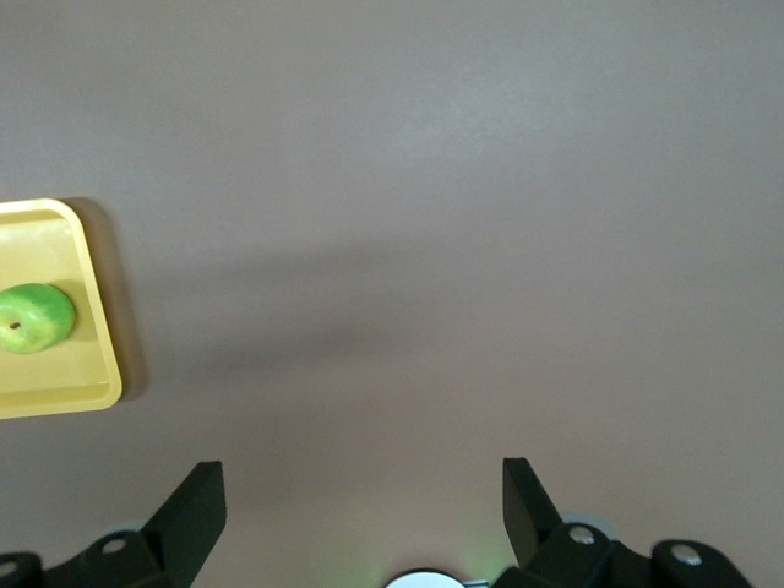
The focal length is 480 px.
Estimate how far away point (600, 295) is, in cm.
57.5
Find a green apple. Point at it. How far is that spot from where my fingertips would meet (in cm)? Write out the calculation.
Where the fingertips would meet: at (363, 468), depth: about 16.4 cm
Green apple: at (37, 312), depth: about 52.8 cm
Forward = object depth - fingertip depth = 52.8 - 16.4 = 36.4 cm
Right of the fingertips: about -39.1 cm
Down from the fingertips: about -4.1 cm
Distance = sqrt(forward^2 + right^2 + down^2) = sqrt(36.4^2 + (-39.1)^2 + (-4.1)^2) = 53.6 cm
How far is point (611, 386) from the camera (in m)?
0.605
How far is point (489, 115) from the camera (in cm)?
52.6
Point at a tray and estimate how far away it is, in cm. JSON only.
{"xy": [71, 376], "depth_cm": 61.6}
